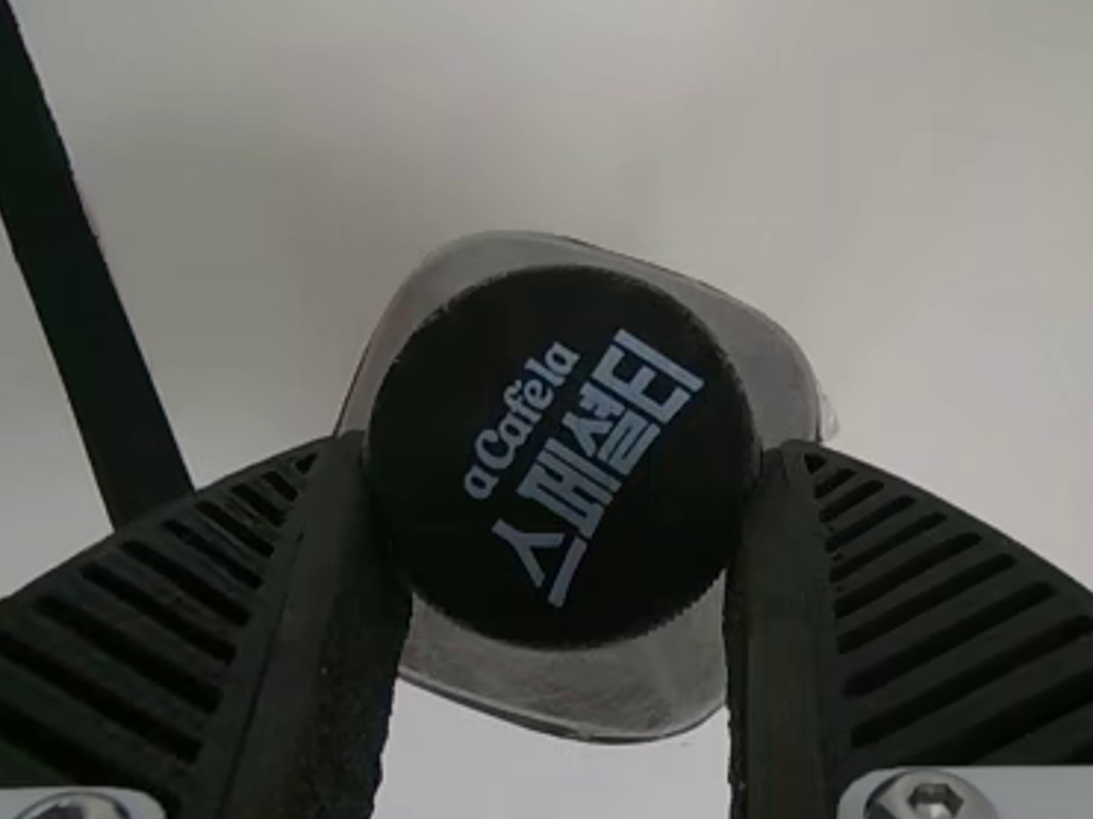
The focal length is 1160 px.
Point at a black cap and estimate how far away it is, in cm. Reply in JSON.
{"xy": [561, 434], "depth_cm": 10.9}
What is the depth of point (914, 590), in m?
0.093
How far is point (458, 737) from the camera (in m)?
0.267
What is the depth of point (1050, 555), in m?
0.288
